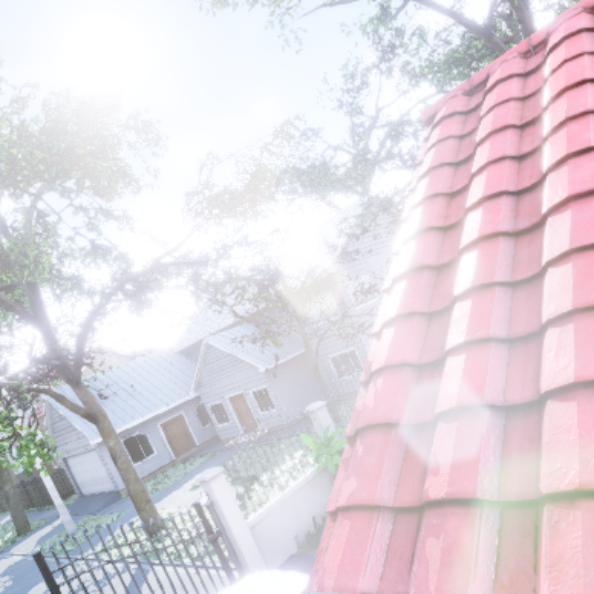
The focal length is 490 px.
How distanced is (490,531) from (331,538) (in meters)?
0.90

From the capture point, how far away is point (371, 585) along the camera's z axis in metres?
1.98

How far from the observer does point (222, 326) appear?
95.2 feet

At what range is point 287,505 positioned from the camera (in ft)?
35.3

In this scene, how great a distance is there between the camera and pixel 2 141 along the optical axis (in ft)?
36.3

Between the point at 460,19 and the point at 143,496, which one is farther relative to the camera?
the point at 143,496

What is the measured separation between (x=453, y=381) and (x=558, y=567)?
98 centimetres

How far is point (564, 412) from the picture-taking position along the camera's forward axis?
1.75m

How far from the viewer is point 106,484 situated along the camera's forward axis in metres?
27.1

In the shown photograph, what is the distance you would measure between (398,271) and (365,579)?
1954 millimetres

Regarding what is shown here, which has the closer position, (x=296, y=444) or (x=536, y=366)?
(x=536, y=366)

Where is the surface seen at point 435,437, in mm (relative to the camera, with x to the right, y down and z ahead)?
(664, 668, 2204)

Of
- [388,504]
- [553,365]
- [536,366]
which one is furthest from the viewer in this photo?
[388,504]

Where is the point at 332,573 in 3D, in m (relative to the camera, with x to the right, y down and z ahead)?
(0.17, 1.26, 2.12)

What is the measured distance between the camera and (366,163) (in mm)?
18956

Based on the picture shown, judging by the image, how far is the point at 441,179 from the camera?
12.2 feet

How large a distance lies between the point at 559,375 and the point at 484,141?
229 cm

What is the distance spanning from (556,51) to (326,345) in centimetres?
2152

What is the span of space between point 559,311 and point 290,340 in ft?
78.9

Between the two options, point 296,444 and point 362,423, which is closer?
point 362,423

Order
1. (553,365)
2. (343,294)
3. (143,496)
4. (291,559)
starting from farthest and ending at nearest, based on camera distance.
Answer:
(343,294), (143,496), (291,559), (553,365)

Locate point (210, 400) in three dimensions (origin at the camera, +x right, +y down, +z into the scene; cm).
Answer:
(-453, 577, 2742)

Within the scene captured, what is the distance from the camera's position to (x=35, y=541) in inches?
987
